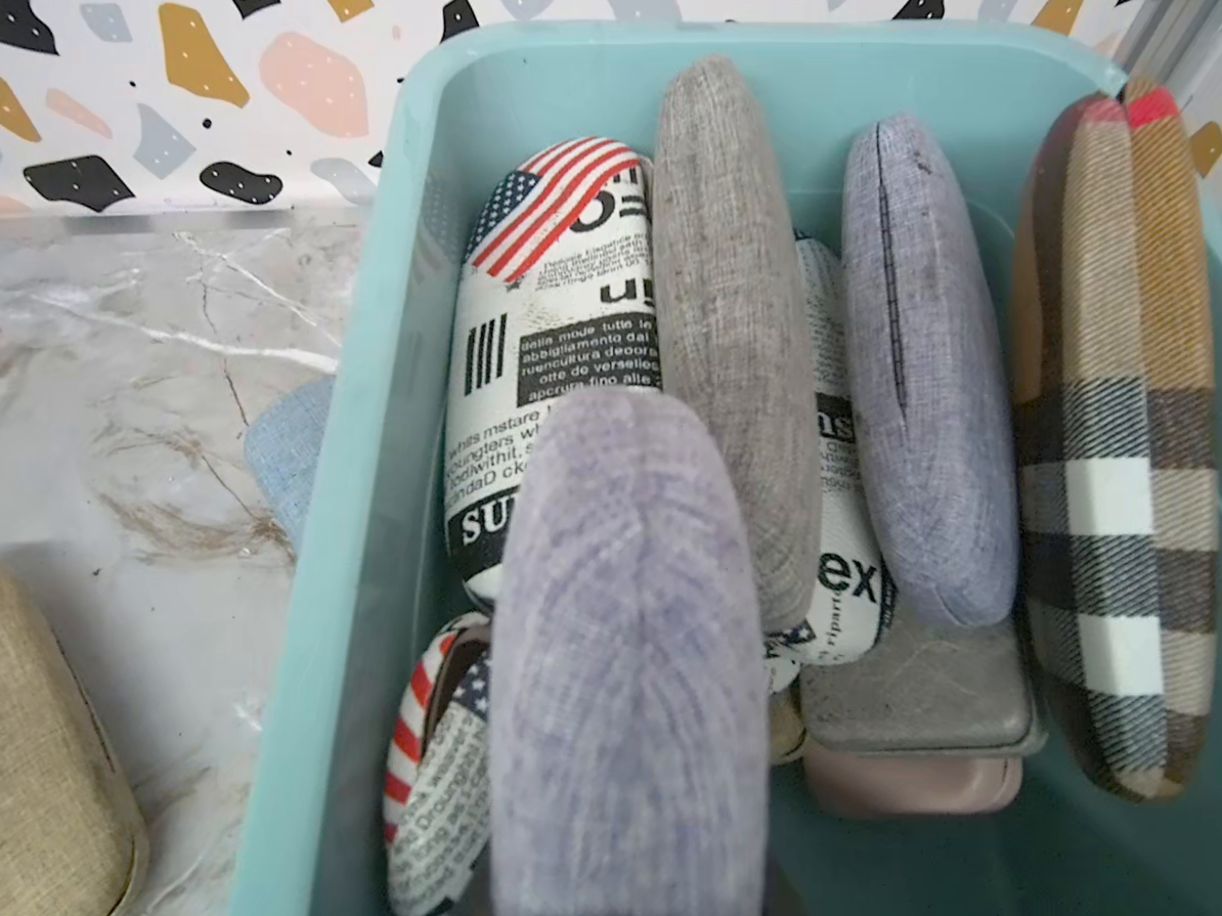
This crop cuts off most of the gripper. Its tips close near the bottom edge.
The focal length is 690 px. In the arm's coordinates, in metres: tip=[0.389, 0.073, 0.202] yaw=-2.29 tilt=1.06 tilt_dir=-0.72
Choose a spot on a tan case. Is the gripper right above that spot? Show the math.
Tan case: pixel (17, 821)
Going straight down, the gripper lands at: (631, 872)
Gap right in the image ≈ -0.207 m
Gap up in the image ≈ 0.027 m
Image right, in the arm's axes = (cos(yaw), sin(yaw)) = (cos(-2.29), sin(-2.29)) = (-0.659, -0.752)
Image up, in the arm's axes = (-sin(yaw), cos(yaw)) = (0.752, -0.659)
Move = gap right × image right + gap up × image up = -0.207 × (-0.659, -0.752) + 0.027 × (0.752, -0.659) = (0.157, 0.138) m
Target = tip + move = (0.389, 0.073) + (0.157, 0.138) = (0.546, 0.211) m
Length of the move = √(0.157² + 0.138²) = 0.209 m
Lined up (within 0.02 m)? 0.209 ≥ 0.02, so no
